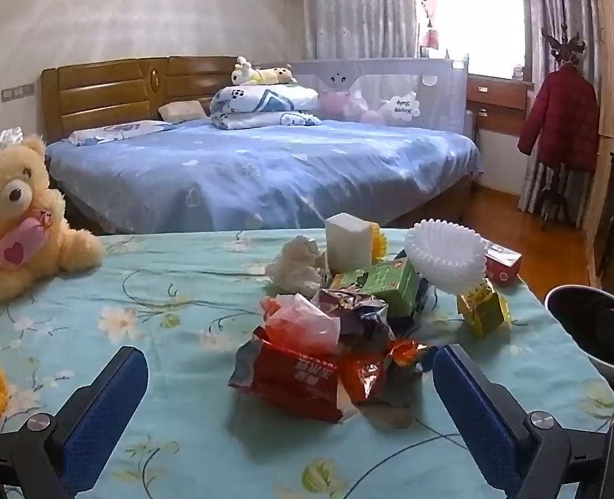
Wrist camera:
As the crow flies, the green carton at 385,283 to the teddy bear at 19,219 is 46 cm.
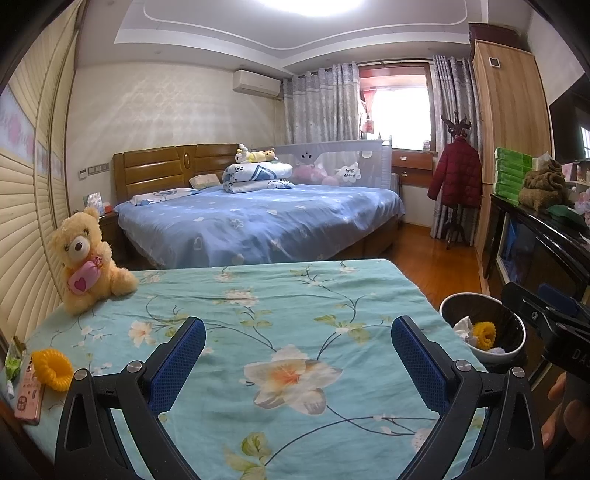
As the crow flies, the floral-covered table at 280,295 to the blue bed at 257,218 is 39 cm.
